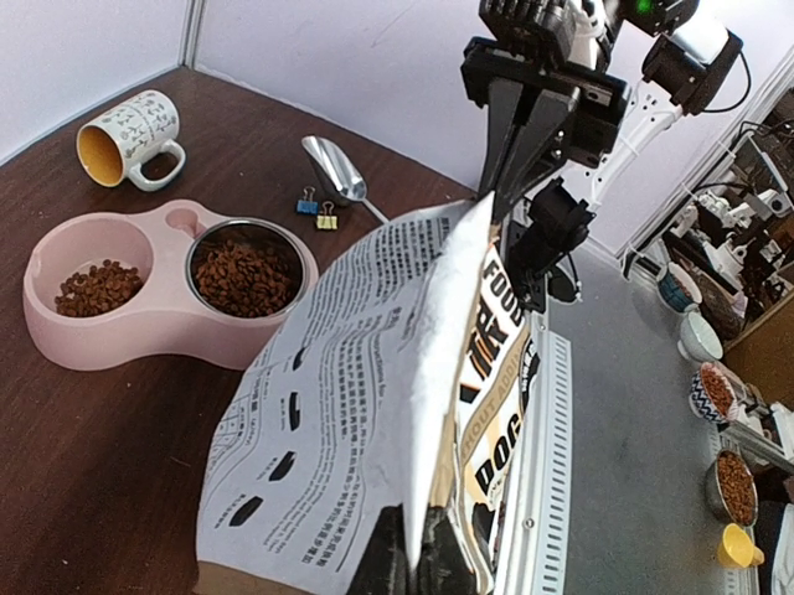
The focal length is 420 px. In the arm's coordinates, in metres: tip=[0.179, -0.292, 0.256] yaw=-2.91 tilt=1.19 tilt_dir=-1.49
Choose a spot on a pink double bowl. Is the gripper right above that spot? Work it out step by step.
Pink double bowl: pixel (166, 319)
Going straight down, the gripper lands at: (298, 582)
Offset right in the image ≈ -0.148 m
Offset up in the image ≈ 0.179 m
Image right, in the arm's axes = (cos(yaw), sin(yaw)) = (cos(-2.91), sin(-2.91)) = (-0.973, -0.230)
Image up, in the arm's axes = (-sin(yaw), cos(yaw)) = (0.230, -0.973)
Move = offset right · image right + offset up · image up = -0.148 · (-0.973, -0.230) + 0.179 · (0.230, -0.973) = (0.185, -0.140) m
Target = tip + move = (0.179, -0.292) + (0.185, -0.140) = (0.364, -0.432) m
Length of the move = √(0.185² + (-0.140)²) = 0.232 m
Lined up (within 0.02 m)? 0.232 ≥ 0.02, so no
